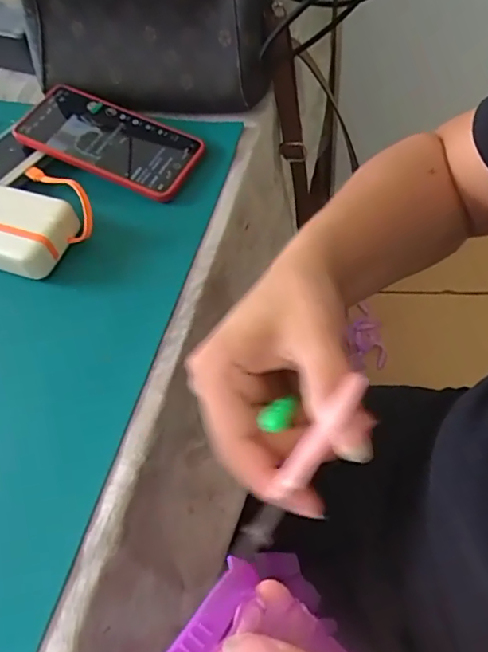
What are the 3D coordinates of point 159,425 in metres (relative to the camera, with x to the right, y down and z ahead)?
(-0.058, 0.068, 0.389)

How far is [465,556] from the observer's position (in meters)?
0.336

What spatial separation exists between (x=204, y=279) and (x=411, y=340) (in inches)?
25.26

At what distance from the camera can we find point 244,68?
49.1 cm

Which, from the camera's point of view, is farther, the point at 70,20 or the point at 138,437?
the point at 70,20

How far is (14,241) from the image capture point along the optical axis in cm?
43.4

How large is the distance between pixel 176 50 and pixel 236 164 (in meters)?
0.114

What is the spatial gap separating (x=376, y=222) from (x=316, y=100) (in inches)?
24.53

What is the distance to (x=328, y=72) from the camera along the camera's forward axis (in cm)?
96.0

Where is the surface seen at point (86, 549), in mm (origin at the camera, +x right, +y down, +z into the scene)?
(-95, 134, 345)

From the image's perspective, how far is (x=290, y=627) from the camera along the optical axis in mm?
208

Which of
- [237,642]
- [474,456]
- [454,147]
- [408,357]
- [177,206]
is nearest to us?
[237,642]

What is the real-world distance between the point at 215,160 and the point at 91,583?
0.359 m

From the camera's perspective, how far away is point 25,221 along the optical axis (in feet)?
1.475

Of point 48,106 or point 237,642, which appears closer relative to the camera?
point 237,642

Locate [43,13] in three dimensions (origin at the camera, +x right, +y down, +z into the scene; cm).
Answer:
(-18.5, -28.9, 49.7)

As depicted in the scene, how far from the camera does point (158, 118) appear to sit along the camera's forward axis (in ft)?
1.720

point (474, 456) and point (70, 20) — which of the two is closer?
point (474, 456)

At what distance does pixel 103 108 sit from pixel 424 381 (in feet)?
2.373

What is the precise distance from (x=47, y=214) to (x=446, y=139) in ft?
1.079

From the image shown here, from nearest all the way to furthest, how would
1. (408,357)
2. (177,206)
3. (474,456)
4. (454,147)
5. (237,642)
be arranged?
1. (237,642)
2. (474,456)
3. (454,147)
4. (177,206)
5. (408,357)

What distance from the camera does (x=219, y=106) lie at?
52.4 centimetres

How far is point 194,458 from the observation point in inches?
20.94
